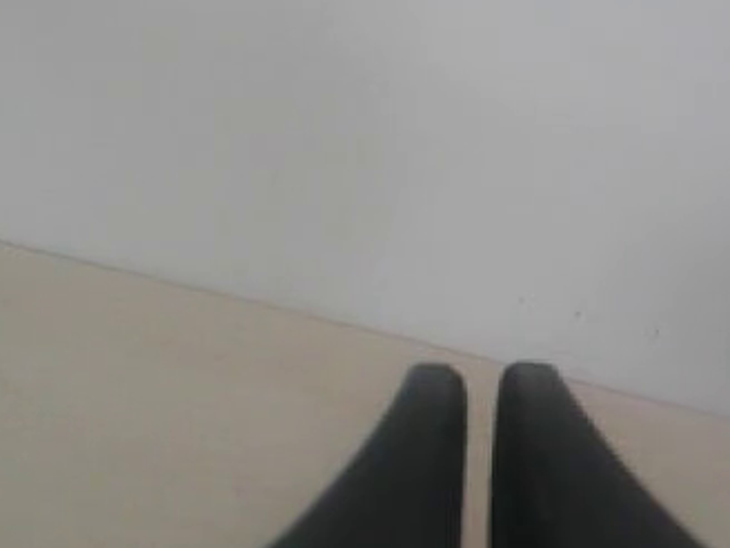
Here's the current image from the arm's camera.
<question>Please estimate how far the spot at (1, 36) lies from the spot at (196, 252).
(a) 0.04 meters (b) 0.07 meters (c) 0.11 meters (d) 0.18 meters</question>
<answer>d</answer>
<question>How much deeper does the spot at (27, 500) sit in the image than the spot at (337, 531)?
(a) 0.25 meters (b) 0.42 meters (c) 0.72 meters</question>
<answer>b</answer>
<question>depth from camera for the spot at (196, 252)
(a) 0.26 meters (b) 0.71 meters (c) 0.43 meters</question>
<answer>b</answer>
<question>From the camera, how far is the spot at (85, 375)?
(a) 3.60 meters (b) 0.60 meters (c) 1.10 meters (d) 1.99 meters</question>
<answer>b</answer>
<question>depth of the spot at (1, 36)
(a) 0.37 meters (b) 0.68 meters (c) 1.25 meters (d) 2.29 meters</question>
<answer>b</answer>
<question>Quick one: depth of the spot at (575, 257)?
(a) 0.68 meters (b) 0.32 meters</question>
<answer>a</answer>
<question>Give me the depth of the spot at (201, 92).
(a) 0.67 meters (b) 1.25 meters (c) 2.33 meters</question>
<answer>a</answer>
